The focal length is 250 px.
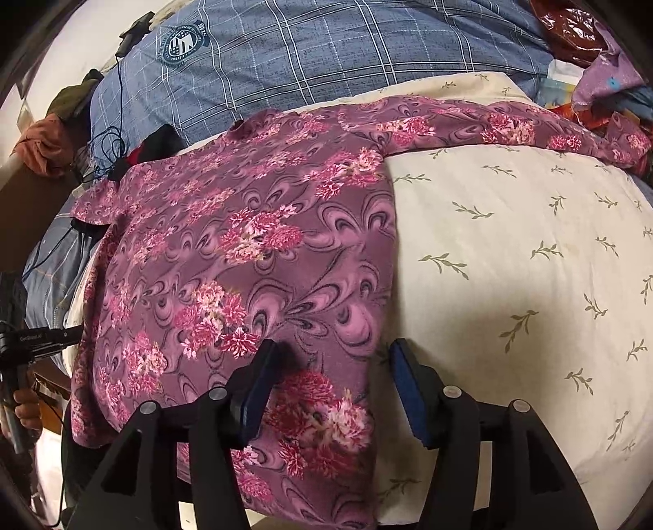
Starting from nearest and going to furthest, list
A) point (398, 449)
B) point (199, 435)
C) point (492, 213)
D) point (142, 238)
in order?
point (199, 435) → point (398, 449) → point (492, 213) → point (142, 238)

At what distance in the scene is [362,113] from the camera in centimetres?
27.1

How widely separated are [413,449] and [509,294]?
0.296 ft

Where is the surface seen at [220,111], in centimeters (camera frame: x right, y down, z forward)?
(-22.5, -33.8, 40.1)

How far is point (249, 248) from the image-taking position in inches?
6.65

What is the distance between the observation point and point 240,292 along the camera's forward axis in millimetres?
149

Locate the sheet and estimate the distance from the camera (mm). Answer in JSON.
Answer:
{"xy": [510, 253], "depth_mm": 115}

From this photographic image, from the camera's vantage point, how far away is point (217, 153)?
34.2cm

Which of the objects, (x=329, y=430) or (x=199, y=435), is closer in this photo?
(x=199, y=435)

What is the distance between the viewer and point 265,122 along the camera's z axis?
12.95 inches

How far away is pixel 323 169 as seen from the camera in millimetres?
196

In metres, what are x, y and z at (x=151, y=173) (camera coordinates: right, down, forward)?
(-0.370, -0.213, 0.395)

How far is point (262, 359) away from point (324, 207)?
0.361 ft

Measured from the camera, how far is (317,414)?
0.102 meters

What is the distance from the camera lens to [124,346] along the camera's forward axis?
160 millimetres

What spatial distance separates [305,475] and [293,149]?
271 mm

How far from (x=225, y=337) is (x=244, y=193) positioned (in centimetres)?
13.8

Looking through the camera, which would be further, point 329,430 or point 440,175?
point 440,175
